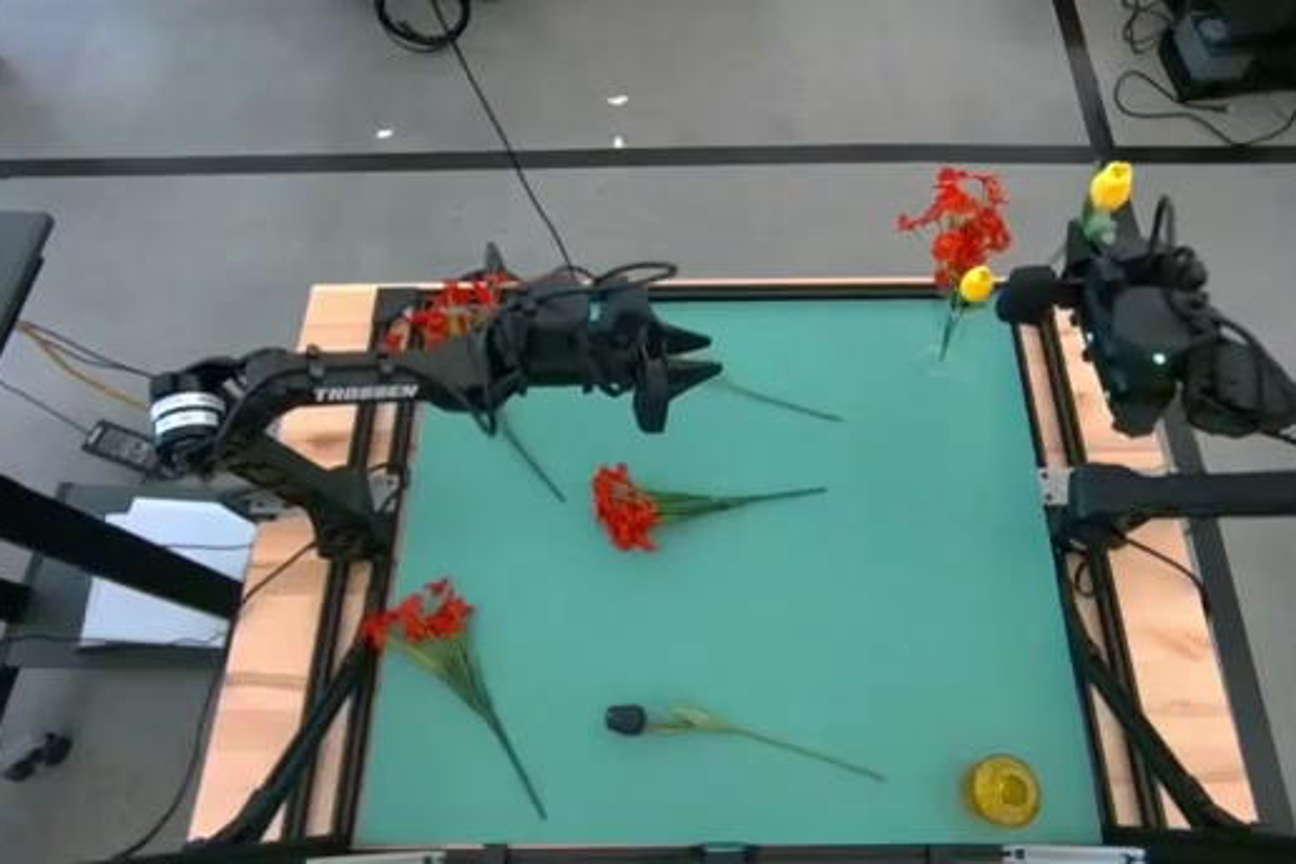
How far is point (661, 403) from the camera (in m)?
0.778
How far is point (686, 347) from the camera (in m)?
0.893
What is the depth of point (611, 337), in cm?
79.9
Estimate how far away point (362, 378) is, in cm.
71.4
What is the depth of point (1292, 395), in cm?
67.8
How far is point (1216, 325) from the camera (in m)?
0.609
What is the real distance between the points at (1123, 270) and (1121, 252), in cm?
1.5
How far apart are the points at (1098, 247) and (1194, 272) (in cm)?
8.4
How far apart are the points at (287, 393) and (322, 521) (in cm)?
26.4
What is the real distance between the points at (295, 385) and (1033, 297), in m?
0.655
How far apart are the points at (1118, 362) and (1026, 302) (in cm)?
10.8
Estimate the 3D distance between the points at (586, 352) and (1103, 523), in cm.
61.2
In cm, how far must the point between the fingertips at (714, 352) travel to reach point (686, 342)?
3.5
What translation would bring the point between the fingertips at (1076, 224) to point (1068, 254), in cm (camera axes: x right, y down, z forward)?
-1.3, 3.2, -1.2
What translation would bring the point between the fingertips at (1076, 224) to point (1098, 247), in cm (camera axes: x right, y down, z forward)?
0.8, 2.9, -3.1
